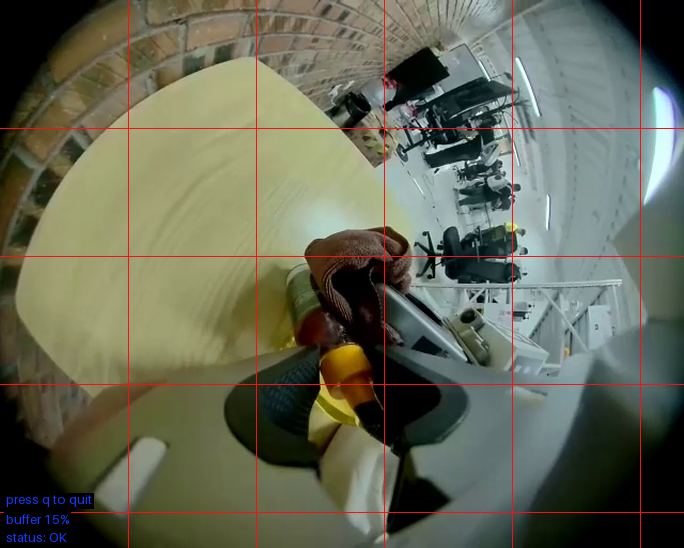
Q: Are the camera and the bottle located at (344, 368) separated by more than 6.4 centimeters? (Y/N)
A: Y
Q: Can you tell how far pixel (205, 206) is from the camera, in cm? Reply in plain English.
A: Roughly 14.9 centimeters from the viewpoint.
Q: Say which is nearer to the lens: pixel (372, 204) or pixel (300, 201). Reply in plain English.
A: Pixel (300, 201) is nearer.
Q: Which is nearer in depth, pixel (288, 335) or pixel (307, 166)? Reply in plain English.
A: Pixel (288, 335) is closer.
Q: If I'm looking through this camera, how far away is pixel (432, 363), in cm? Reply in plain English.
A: Close to 6.4 centimeters.
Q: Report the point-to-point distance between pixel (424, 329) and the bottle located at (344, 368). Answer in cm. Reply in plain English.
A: I get 6.1 centimeters.
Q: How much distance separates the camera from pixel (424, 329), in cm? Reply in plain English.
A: About 10.2 centimeters from the camera.
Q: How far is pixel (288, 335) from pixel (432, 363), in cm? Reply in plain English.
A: It comes to 18.9 centimeters.
